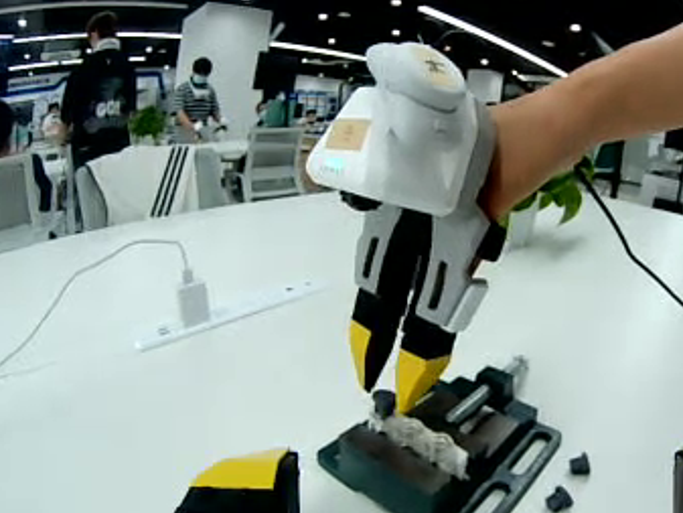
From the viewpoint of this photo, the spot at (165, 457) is 298 mm away.
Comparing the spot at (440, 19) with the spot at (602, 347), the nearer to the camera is the spot at (602, 347).
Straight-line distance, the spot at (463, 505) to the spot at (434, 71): 257 mm.
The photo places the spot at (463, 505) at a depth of 238 mm.
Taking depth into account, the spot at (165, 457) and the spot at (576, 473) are 324 mm apart.
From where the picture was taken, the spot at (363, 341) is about 270 mm away.
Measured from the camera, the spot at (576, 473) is 258 mm away.
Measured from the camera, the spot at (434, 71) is 180 mm away.
